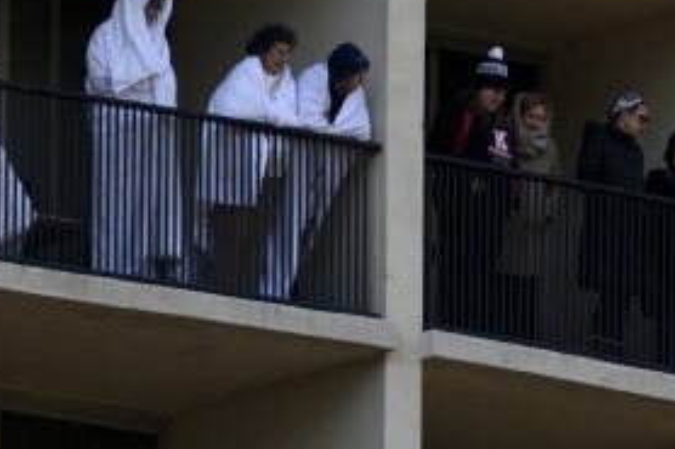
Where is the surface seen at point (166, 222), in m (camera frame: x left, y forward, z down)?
(1.28, 54.61, -0.02)

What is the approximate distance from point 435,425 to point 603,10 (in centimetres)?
394

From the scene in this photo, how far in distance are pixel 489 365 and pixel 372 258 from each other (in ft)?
3.93

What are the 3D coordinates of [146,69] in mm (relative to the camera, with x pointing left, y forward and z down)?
(1432, 55063, -1167)

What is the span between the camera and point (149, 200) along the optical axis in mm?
54644

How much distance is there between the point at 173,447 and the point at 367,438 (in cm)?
249

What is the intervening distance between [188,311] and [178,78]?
398 cm

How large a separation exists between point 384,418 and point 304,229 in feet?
5.18

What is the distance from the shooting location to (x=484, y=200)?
56250mm

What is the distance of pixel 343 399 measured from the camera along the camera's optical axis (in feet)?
182

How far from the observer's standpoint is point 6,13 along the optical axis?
56.7 meters

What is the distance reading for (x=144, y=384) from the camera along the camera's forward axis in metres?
56.1

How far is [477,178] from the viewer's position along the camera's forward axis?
56.2m

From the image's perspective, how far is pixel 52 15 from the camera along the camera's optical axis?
2243 inches

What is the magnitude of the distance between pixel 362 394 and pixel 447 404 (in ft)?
4.63

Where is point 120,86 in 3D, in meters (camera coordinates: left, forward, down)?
(1.63, 55.03, -1.04)

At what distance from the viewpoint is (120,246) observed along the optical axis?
5439 cm

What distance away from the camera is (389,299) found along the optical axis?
55121 mm
